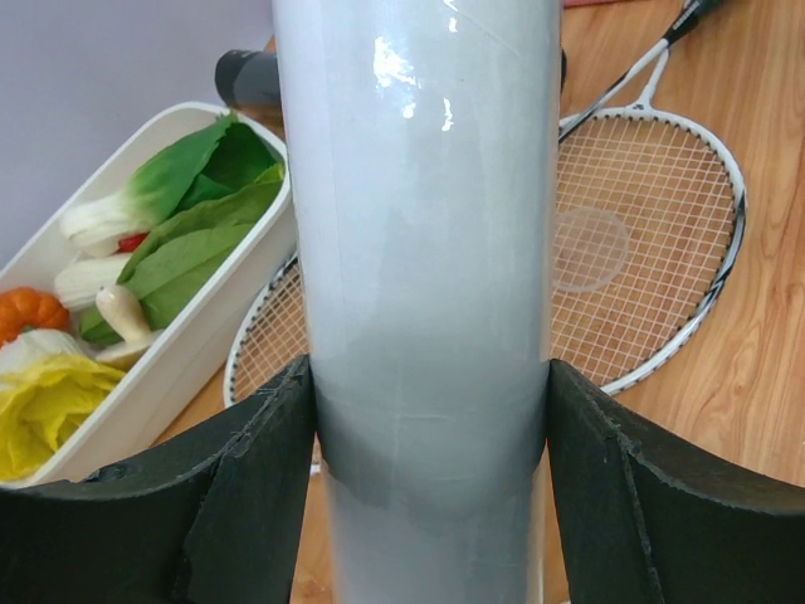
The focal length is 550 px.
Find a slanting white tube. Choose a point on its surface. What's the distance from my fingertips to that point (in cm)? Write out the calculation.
Where the fingertips would meet: pixel (433, 371), depth ≈ 14.9 cm
Slanting white tube: pixel (419, 78), depth ≈ 9.2 cm
Ahead = object depth − fingertip depth = 9.2 − 14.9 = -5.7 cm
Right of the fingertips ≈ -0.2 cm
Down from the fingertips ≈ -5.6 cm
Total distance = √(ahead² + right² + down²) = √((-5.7)² + (-0.2)² + (-5.6)²) = 8.0 cm
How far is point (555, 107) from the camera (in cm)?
10.8
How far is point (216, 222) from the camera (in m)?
0.464
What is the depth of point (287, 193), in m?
0.433
